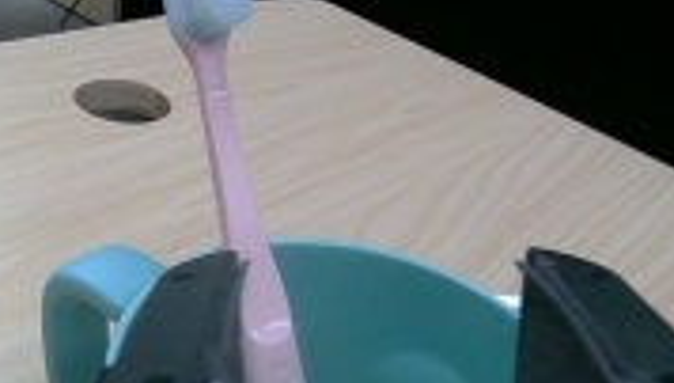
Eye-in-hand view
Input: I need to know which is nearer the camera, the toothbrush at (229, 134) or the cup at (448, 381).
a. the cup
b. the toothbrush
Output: b.
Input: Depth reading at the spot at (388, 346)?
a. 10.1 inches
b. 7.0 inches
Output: b.
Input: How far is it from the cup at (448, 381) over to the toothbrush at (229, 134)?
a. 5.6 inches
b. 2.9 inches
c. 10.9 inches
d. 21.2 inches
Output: b.
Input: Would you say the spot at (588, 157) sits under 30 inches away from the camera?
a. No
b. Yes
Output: b.
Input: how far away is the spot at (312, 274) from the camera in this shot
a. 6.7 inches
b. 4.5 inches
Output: a.
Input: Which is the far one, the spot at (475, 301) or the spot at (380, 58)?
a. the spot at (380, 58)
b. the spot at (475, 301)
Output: a.
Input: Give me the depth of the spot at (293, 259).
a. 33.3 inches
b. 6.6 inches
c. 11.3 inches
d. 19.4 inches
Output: b.
